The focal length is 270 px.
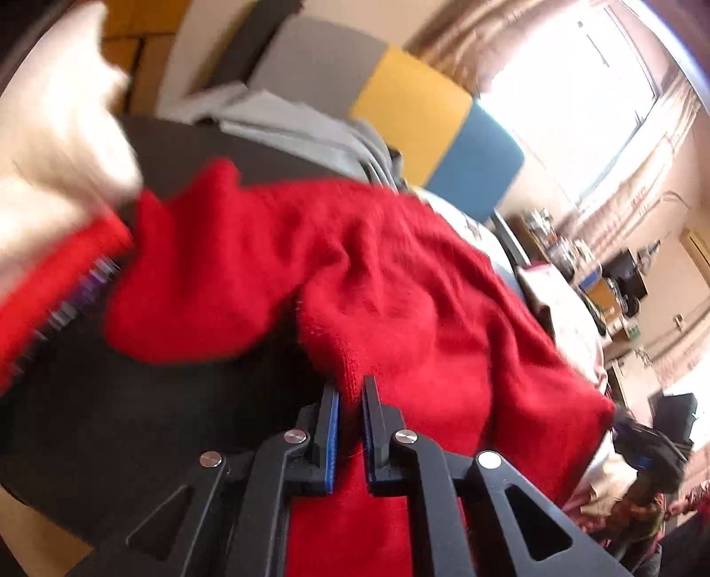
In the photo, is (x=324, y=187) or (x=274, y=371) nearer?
(x=274, y=371)

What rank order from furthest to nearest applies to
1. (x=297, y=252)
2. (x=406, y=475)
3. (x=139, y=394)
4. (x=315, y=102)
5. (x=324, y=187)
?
(x=315, y=102) → (x=324, y=187) → (x=297, y=252) → (x=139, y=394) → (x=406, y=475)

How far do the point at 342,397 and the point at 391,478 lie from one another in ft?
0.180

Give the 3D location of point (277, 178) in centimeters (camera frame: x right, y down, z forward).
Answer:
(-10.5, -19.0, 35.7)

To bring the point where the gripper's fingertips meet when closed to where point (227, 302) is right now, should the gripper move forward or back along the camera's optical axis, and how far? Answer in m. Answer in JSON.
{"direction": "forward", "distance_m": 0.030}

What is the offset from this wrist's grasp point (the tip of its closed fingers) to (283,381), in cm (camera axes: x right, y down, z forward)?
(-4.9, 2.0, 6.4)

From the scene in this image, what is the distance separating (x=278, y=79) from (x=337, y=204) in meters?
0.769

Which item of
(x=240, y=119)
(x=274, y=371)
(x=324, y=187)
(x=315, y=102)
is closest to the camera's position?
(x=274, y=371)

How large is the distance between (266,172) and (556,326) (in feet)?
2.270

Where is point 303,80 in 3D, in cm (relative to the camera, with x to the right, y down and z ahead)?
(-15.6, -78.2, 68.1)

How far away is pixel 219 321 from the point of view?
15.7cm

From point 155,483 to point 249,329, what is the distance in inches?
4.86

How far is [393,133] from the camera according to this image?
0.827m

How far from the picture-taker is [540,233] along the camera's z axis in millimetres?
1251

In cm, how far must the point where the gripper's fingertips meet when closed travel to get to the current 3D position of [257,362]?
9.3

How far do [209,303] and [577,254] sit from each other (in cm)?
187.5

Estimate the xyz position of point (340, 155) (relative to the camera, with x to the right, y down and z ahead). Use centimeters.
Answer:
(-2.3, -40.9, 64.9)

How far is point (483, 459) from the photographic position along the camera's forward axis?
67mm

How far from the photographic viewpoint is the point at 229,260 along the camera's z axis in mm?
167

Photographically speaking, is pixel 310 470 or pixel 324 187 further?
pixel 324 187

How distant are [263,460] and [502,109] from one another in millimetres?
1589

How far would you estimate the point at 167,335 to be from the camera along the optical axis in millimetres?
141

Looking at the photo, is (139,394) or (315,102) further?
(315,102)

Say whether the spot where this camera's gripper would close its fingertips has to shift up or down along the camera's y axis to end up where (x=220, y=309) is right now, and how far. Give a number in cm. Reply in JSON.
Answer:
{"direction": "up", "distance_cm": 3.4}

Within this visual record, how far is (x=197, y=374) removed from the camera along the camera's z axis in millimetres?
166

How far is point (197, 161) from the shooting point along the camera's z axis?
0.299 m

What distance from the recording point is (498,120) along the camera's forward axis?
0.812 metres
